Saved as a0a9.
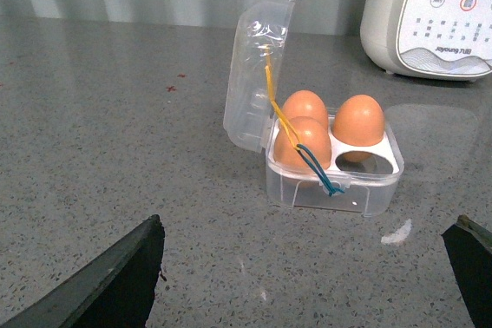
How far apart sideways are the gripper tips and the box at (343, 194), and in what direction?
right 0.040 m
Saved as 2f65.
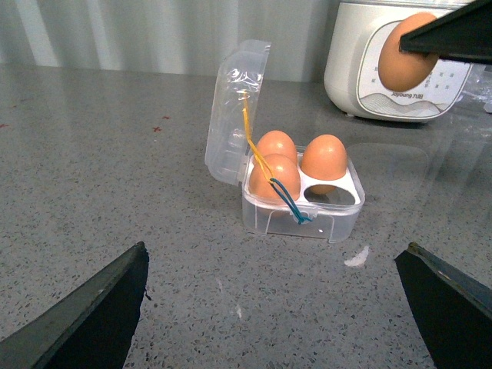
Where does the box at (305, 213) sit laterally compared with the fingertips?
right 0.036 m
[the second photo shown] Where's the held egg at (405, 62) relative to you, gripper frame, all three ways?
right 0.091 m, up 0.043 m and forward 0.127 m
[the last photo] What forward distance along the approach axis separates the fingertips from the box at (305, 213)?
~0.113 m
